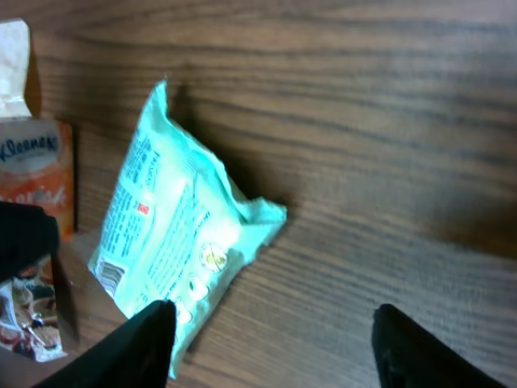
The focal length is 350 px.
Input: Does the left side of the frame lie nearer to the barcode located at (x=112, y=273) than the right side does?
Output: yes
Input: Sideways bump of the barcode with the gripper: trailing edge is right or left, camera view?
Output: right
